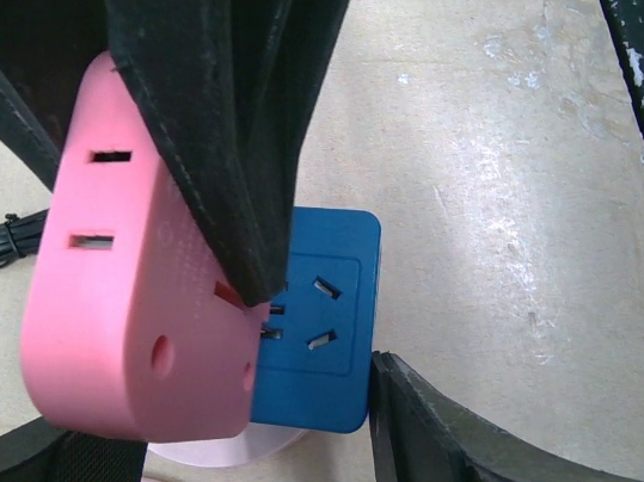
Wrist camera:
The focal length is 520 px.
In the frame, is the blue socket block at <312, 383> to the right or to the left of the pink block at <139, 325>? Right
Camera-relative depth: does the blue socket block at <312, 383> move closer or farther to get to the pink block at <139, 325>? Closer
